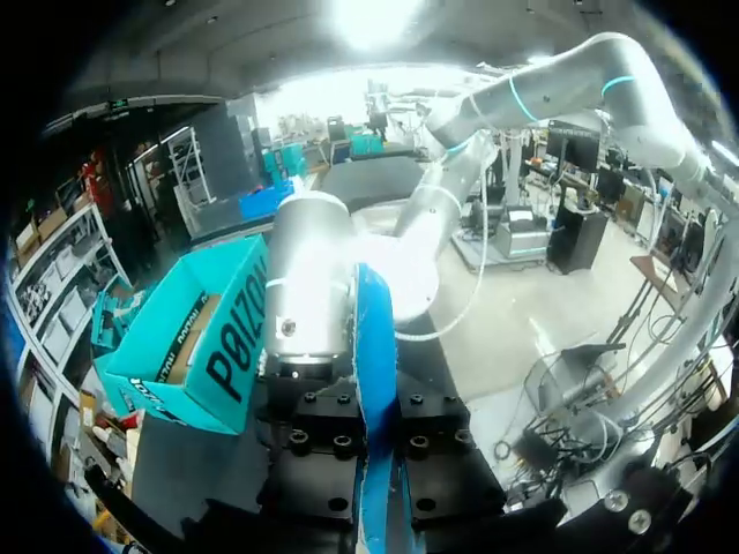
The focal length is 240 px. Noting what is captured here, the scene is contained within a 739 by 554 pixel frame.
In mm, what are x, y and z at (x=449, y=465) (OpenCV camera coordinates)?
(22, 58, 62)

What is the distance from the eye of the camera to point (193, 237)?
1087 millimetres

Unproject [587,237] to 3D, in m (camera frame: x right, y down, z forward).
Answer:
(1.629, -0.402, 1.408)

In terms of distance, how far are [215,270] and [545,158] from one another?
2.448m

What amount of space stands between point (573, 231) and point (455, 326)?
1.247m

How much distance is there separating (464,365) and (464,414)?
120.3cm

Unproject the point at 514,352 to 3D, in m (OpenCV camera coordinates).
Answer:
(0.727, 0.360, 1.176)

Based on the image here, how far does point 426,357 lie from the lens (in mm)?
412

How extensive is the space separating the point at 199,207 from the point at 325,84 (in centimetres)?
347.5

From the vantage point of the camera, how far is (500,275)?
168.4 centimetres

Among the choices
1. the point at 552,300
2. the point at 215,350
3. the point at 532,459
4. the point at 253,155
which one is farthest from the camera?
the point at 552,300

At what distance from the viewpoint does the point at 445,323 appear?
1398 millimetres

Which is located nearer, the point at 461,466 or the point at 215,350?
the point at 461,466

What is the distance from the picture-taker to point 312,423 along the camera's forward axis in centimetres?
7.7

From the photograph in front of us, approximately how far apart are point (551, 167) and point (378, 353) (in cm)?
227.1

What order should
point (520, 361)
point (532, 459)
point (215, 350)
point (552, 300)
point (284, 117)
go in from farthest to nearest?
point (284, 117) > point (552, 300) > point (520, 361) > point (532, 459) > point (215, 350)

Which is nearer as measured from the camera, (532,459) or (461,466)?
(461,466)

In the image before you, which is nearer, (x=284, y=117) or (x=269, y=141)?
(x=269, y=141)

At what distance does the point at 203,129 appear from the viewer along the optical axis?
3.285 ft

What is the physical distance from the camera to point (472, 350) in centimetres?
122.8

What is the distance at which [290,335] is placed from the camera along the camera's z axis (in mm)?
223

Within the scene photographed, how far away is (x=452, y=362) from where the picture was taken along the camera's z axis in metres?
1.181

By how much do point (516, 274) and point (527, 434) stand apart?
125.7 cm
